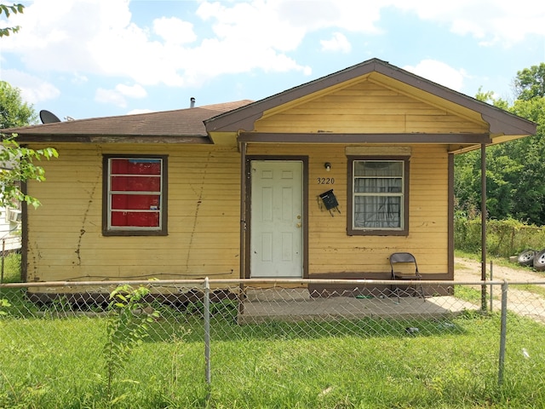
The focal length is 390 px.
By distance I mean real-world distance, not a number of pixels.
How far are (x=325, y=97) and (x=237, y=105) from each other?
161 inches

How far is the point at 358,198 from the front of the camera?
7.27 m

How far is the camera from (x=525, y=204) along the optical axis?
25609 millimetres

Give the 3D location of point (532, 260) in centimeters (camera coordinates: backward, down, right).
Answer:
(-1146, 164, 766)

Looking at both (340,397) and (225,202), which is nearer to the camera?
(340,397)

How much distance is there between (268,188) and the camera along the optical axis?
726 centimetres

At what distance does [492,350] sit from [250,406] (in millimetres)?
2986

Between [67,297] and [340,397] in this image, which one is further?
[67,297]

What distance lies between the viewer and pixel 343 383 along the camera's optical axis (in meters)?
3.43

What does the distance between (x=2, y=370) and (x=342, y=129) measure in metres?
4.94

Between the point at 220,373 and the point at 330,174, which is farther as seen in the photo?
the point at 330,174

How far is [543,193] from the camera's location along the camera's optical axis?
24.4 meters

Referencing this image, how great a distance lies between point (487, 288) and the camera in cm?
720

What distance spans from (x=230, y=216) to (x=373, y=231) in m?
2.65

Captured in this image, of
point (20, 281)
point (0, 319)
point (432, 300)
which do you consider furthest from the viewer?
point (20, 281)

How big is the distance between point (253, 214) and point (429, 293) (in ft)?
11.6

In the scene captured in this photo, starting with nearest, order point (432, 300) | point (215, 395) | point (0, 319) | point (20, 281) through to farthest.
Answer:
1. point (215, 395)
2. point (0, 319)
3. point (432, 300)
4. point (20, 281)

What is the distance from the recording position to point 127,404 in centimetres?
305

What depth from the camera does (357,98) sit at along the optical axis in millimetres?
5957

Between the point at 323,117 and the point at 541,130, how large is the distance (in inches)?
1041

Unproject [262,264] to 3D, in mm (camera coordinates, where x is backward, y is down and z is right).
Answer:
(-7238, 1116, -182)

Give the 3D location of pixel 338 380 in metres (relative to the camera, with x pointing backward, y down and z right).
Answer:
(-3.50, 1.58, 0.59)

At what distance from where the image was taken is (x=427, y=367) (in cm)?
378
